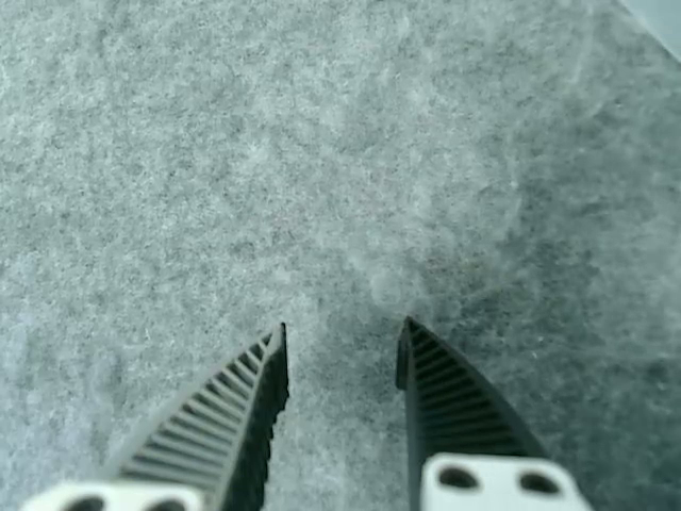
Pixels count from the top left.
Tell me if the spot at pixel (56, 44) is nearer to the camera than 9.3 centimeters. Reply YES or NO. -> NO
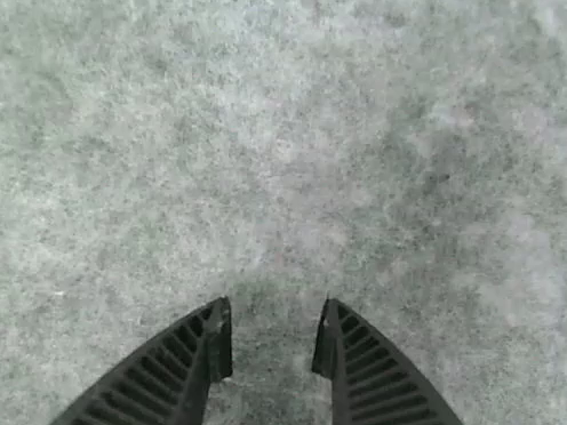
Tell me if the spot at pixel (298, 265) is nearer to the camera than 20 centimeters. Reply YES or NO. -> YES
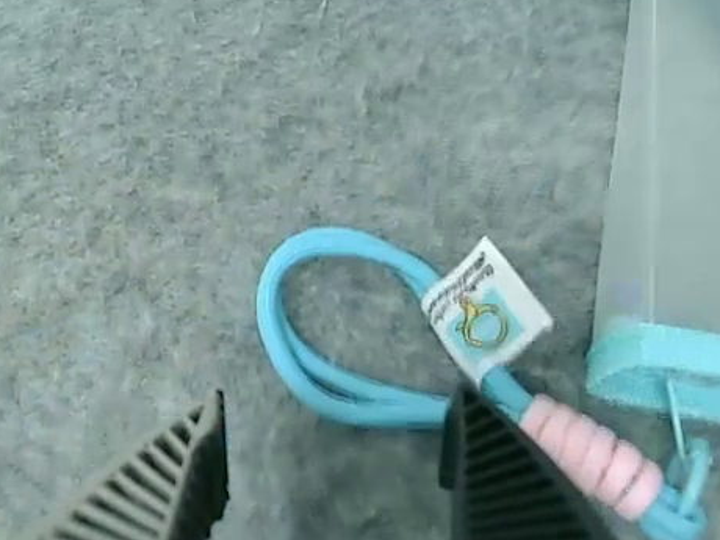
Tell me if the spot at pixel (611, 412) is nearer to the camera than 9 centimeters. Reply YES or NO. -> NO
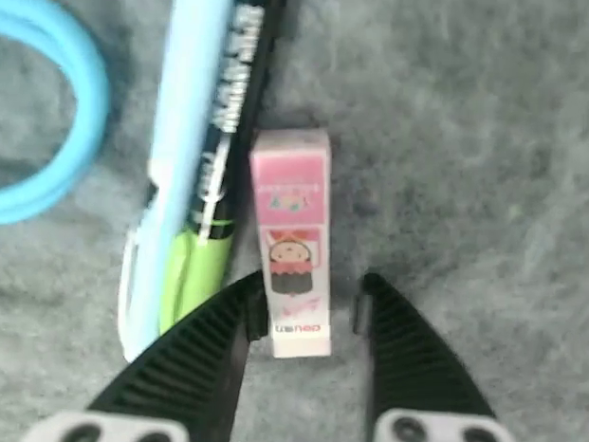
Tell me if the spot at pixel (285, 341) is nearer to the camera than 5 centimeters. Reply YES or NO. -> NO
